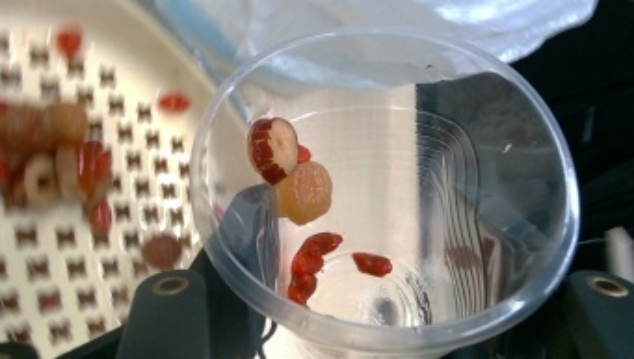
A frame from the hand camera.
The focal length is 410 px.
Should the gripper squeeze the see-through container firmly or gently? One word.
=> Gently
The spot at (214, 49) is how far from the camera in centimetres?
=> ~28.7 centimetres
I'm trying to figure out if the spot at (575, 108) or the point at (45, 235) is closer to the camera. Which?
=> the point at (45, 235)
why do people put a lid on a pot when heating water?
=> It traps heat and steam, so the water boils faster.
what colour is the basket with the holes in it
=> It's cream or off-white.
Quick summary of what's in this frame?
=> A gripper is at a clear plastic cup holding a few pieces of dried fruit, with more pieces in a pale perforated basket on the left.
